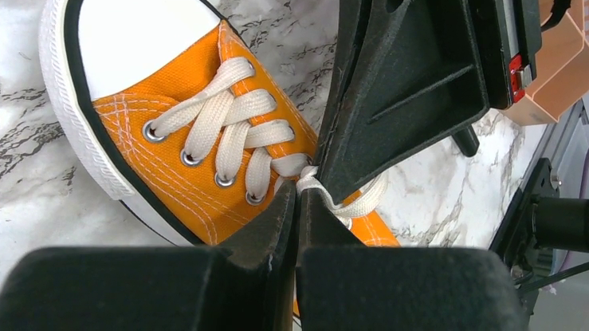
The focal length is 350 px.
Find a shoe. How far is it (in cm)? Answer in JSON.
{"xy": [189, 133], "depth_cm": 13.8}
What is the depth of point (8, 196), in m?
0.133
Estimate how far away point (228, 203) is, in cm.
14.8
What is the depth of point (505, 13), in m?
0.127
